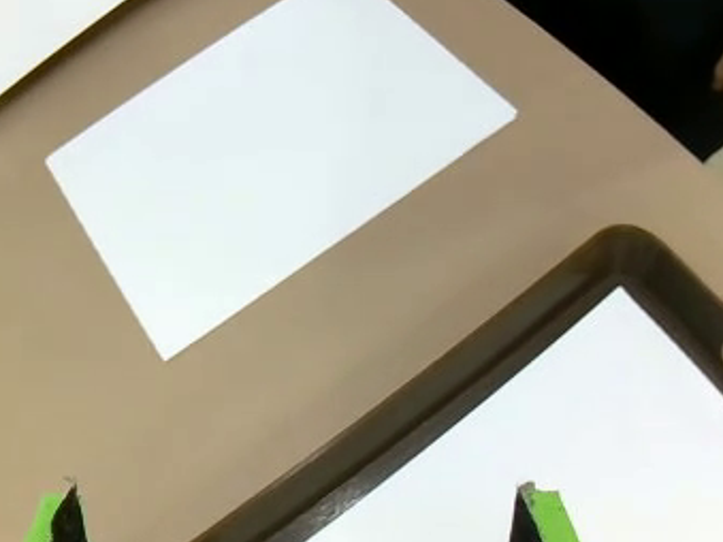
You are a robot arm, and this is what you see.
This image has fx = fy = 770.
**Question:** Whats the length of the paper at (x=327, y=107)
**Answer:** About 294 mm

